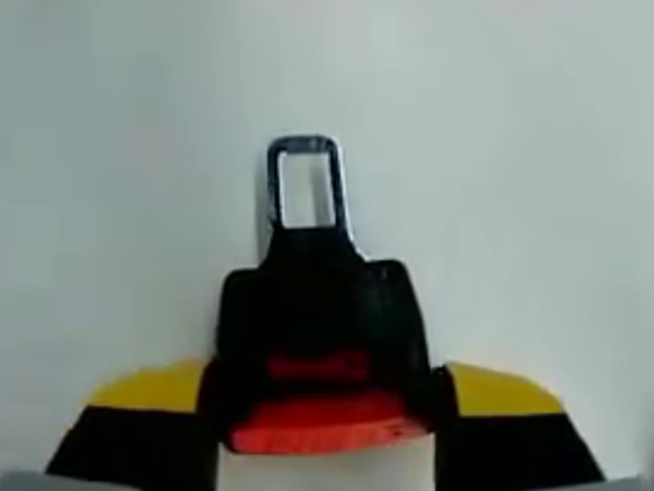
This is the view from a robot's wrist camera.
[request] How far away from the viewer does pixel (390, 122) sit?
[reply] ~6.8 inches
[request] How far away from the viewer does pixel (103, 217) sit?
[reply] ~6.0 inches
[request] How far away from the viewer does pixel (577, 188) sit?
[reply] ~6.6 inches
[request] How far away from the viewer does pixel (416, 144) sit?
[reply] ~6.7 inches
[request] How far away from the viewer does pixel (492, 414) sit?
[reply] ~3.7 inches
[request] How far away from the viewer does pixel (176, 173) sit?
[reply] ~6.3 inches
